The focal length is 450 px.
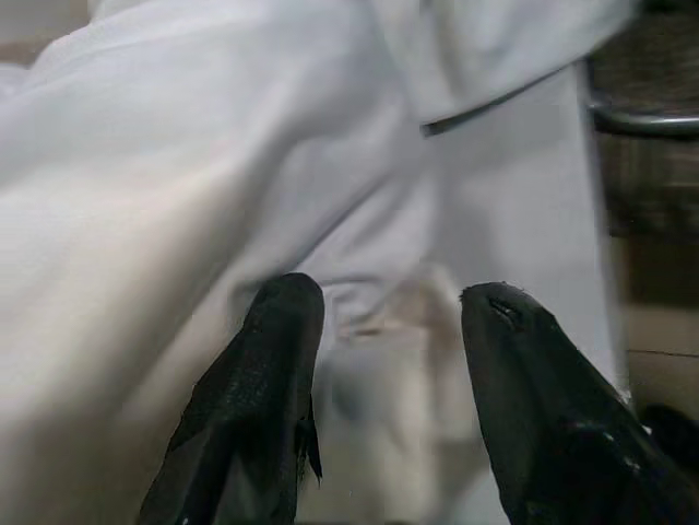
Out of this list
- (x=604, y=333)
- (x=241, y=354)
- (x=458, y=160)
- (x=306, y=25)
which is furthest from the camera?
(x=458, y=160)

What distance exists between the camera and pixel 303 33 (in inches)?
4.12

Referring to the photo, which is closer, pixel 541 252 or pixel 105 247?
pixel 105 247

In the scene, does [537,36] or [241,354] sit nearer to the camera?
[241,354]

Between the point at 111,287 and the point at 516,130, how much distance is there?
17.1 centimetres

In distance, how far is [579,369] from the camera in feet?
0.222

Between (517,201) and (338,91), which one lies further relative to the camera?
(517,201)

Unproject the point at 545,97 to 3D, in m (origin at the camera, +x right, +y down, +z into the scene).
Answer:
(0.082, -0.072, 0.193)

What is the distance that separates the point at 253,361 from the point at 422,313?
0.258 feet

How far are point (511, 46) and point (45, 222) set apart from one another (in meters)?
0.171

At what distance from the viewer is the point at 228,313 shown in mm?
88

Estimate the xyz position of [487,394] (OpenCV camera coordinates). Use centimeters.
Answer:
(2.4, 2.4, 8.1)

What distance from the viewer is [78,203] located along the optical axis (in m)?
0.076

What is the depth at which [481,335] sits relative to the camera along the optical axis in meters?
0.085

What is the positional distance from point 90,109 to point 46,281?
3.6 cm

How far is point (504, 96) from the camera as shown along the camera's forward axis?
18.3 centimetres

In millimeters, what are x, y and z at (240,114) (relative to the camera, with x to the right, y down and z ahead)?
(-23, -30, 90)

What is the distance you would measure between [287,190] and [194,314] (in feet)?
0.112

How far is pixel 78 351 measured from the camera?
0.219ft

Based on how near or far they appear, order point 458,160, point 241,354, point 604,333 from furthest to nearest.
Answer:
point 458,160 → point 604,333 → point 241,354

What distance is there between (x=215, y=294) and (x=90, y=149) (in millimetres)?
35

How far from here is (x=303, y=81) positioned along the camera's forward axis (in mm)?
101

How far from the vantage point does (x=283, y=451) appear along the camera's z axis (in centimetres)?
6.6
